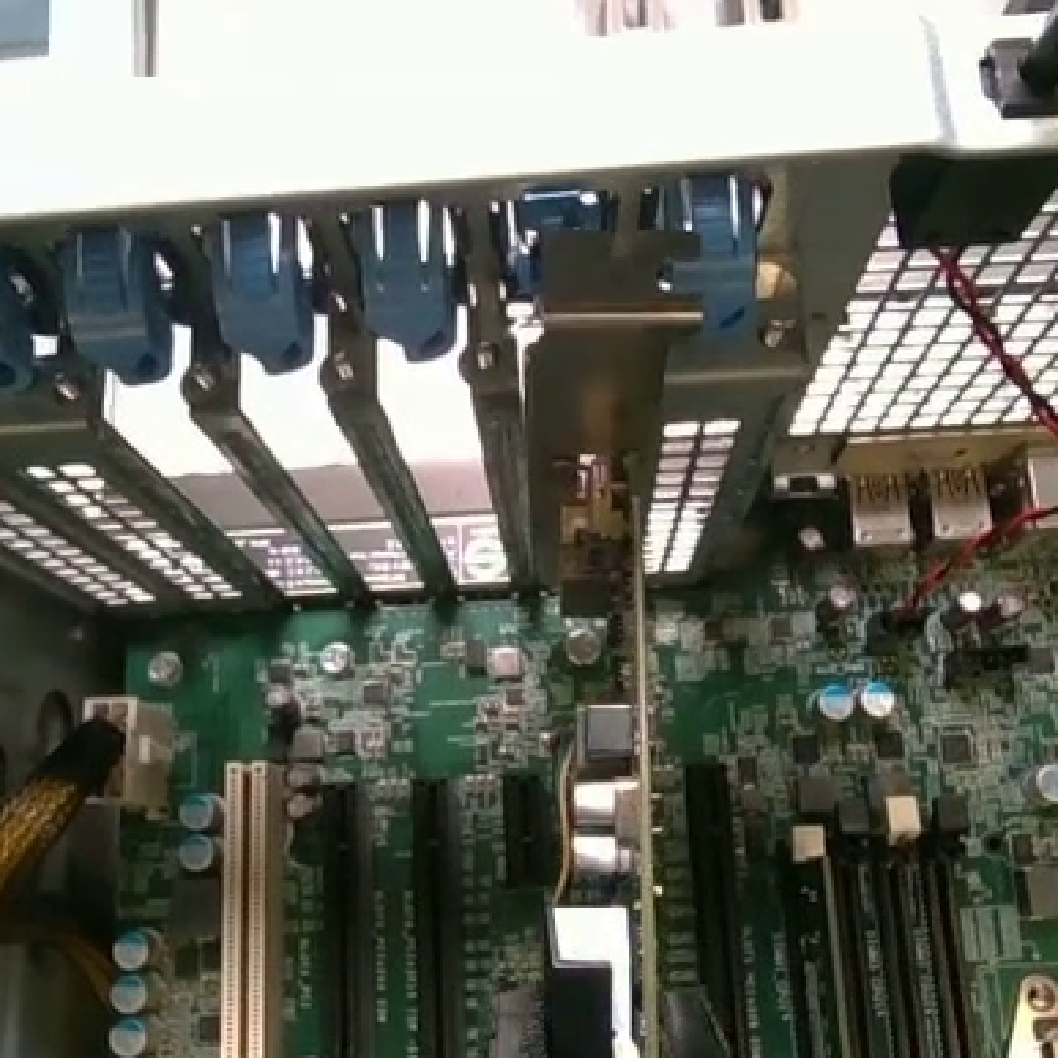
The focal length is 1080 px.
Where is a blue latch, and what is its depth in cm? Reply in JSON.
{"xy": [113, 299], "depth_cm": 14.3}
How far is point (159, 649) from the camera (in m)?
0.258
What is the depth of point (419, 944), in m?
0.238
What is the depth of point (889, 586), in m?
0.251
